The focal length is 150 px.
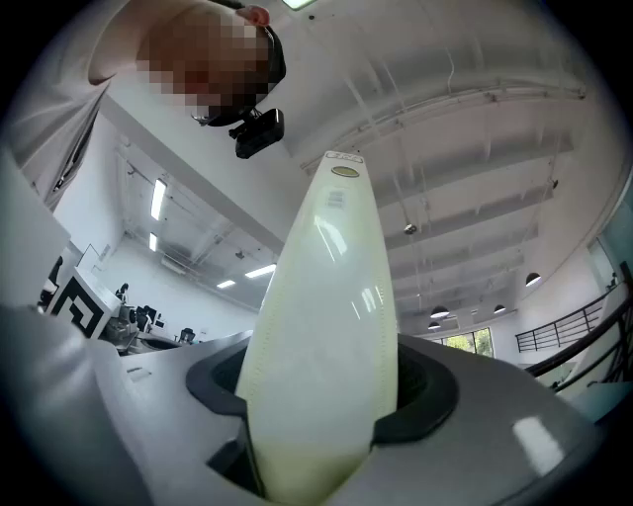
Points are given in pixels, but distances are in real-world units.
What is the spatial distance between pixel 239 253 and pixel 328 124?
2.757 m

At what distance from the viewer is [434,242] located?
10.344 ft

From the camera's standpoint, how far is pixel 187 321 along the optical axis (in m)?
4.249

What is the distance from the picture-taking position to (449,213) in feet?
8.217

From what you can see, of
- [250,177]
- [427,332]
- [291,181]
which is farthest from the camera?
[427,332]

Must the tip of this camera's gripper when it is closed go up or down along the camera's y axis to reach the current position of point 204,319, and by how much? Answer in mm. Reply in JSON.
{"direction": "down", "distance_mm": 2402}

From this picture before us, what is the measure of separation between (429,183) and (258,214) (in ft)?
8.516

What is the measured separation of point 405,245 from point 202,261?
20.398 ft

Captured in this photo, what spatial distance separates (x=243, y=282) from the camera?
592.2 cm

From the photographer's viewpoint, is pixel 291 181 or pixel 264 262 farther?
pixel 264 262

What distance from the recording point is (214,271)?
5.281 meters

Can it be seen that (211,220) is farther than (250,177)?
Yes

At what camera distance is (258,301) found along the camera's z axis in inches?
254.40

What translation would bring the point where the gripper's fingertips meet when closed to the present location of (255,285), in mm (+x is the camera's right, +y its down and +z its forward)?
(-2589, 1178, 5989)

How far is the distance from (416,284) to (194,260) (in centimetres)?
771.4

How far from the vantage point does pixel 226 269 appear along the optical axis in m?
5.210

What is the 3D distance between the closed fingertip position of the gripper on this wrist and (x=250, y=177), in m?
1.460

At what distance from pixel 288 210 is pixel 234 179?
0.615 meters

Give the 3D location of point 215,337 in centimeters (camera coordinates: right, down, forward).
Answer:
(-401.9, 322.3, 486.5)

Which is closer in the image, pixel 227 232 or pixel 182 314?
pixel 227 232

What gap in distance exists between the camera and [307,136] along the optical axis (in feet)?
5.294

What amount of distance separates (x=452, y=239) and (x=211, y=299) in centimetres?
823.5

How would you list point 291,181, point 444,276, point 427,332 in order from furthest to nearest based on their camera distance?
point 427,332
point 444,276
point 291,181

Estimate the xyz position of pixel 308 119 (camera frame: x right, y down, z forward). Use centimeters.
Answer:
(-10.2, -167.4, 144.9)

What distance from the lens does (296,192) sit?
1710 mm

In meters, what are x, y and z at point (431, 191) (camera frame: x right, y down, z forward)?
(2.074, -1.176, 2.188)

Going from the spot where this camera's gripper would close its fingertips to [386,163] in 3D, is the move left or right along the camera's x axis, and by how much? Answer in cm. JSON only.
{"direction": "right", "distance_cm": 104.3}
